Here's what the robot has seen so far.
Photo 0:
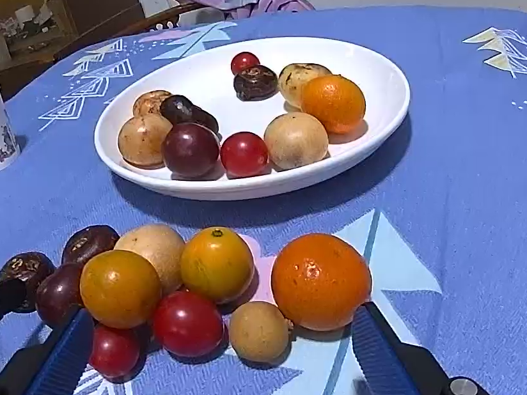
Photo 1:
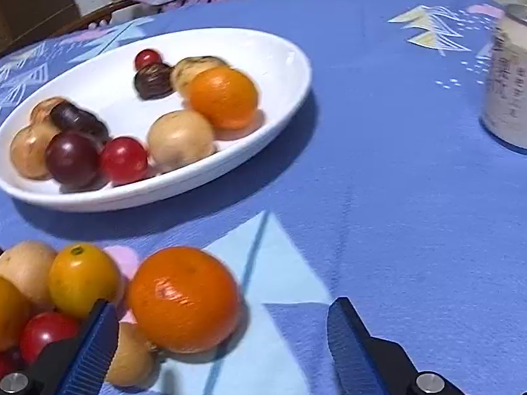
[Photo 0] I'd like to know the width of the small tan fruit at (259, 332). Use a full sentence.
The physical width of the small tan fruit at (259, 332) comes out to 2.7 cm.
